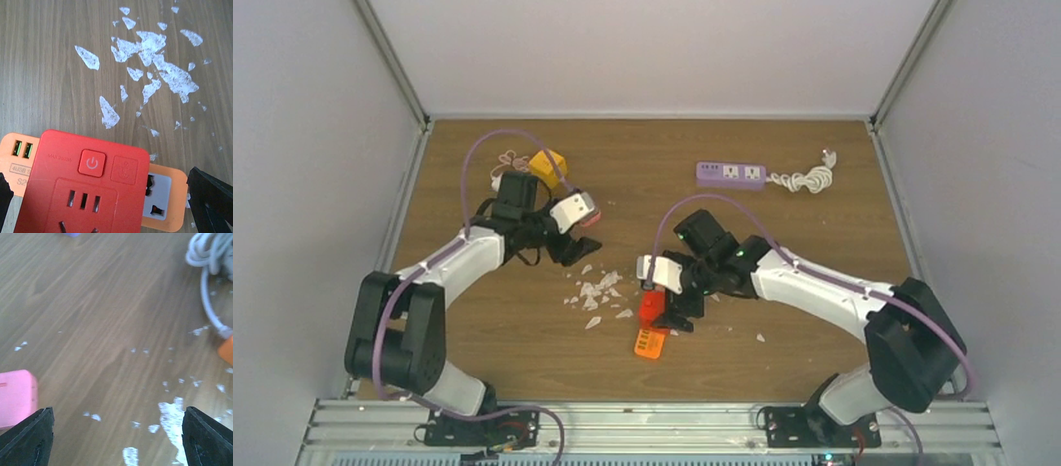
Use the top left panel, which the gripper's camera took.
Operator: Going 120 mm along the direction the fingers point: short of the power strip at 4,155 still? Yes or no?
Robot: no
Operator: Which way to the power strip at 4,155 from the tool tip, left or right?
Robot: left
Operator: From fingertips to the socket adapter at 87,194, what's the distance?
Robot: 0.008 m
